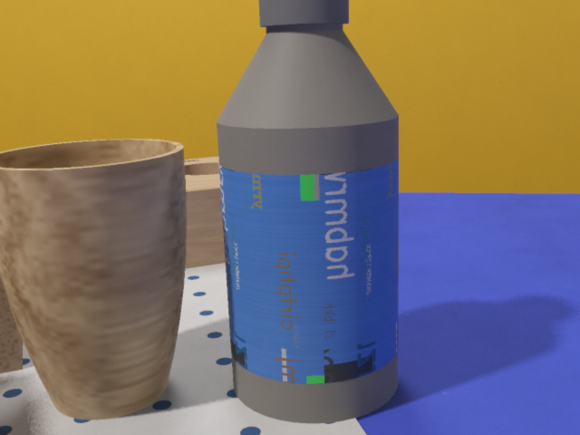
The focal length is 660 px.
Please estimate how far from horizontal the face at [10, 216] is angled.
87°
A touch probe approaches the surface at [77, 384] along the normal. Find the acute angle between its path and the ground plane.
14°
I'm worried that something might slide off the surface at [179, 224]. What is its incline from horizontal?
86°
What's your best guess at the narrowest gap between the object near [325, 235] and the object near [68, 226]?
1.2 centimetres
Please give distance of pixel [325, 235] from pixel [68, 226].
7.9 centimetres
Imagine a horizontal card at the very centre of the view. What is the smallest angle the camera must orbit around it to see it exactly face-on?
76°
